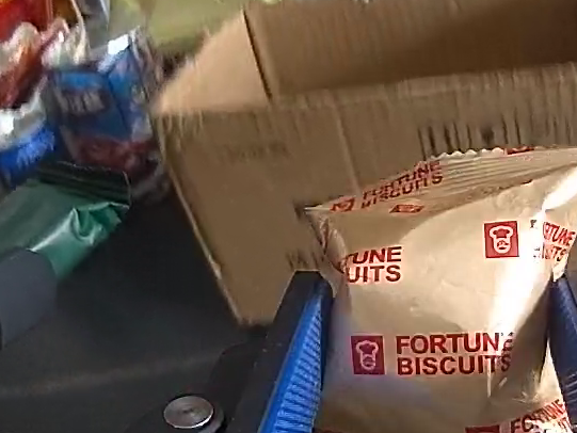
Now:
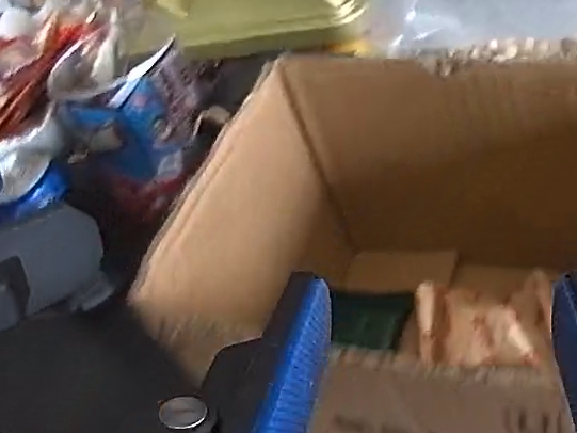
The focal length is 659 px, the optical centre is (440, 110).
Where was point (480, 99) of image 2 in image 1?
[387, 16]
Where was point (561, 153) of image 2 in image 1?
[449, 54]
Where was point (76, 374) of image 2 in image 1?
[61, 307]
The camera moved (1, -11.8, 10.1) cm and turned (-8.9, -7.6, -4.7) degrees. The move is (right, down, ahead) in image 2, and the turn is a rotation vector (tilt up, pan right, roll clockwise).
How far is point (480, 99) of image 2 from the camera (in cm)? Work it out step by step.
In image 1: (387, 16)
Lens distortion: small
Without the rotation = (387, 16) rotated by (8.9, 7.6, 4.7) degrees = (487, -92)
Disparity in y = -92 - 99 = -191 px
Pixels from centre = -92 - 110 = -202 px
Depth = (focal length * move down - pixels from centre * move ahead) / disparity = (659 * (-11.8) - (-202) * 10.1) / (-191) = (-7776.2 - (-2040.2)) / (-191) = -5736 / (-191) = 30.0 cm
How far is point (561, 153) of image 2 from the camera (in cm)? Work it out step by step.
In image 1: (449, 54)
Lens distortion: small
Without the rotation = (449, 54) rotated by (8.9, 7.6, 4.7) degrees = (548, -48)
Disparity in y = -48 - 153 = -201 px
Pixels from centre = -48 - 110 = -158 px
Depth = (focal length * move down - pixels from centre * move ahead) / disparity = (659 * (-11.8) - (-158) * 10.1) / (-201) = (-7776.2 - (-1595.8)) / (-201) = -6180.4 / (-201) = 30.7 cm
